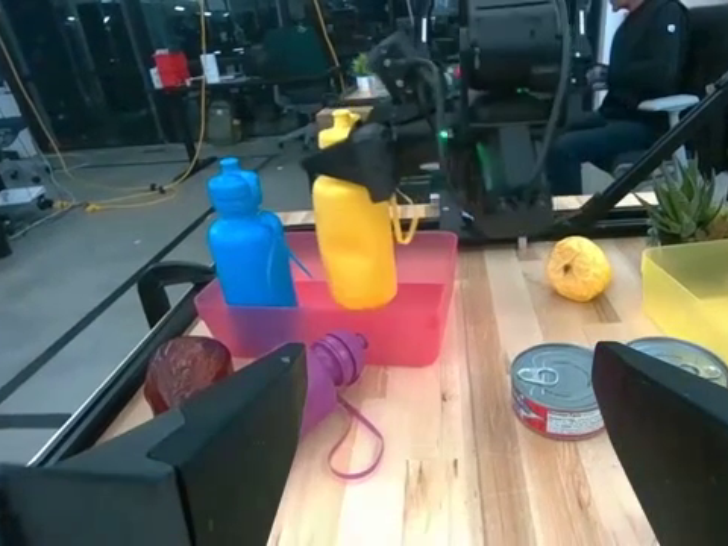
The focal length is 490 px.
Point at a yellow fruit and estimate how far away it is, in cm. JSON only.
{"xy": [578, 266], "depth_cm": 54.1}
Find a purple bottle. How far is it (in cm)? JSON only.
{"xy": [335, 355], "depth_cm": 41.4}
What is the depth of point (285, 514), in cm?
34.2
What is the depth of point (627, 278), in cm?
59.7
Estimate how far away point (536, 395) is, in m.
0.387
